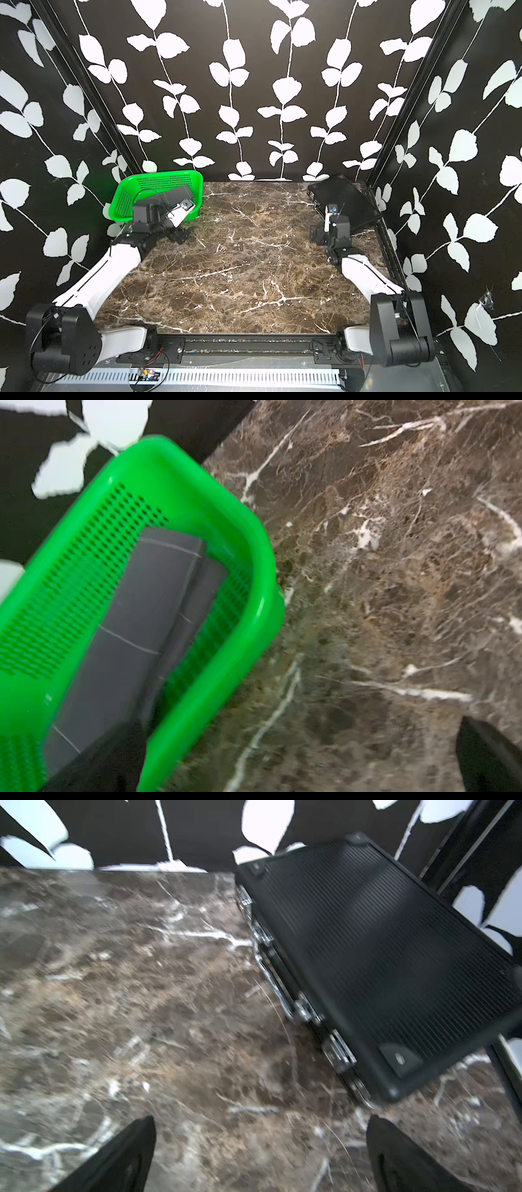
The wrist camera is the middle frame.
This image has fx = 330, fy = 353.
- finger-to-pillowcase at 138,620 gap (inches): 11.3
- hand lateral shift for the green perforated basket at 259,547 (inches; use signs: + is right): -1.3
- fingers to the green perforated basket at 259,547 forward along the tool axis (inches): 6.5
